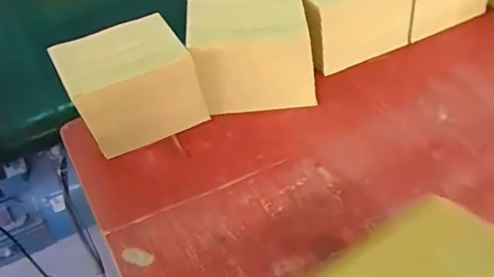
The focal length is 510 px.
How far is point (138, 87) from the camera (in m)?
0.636
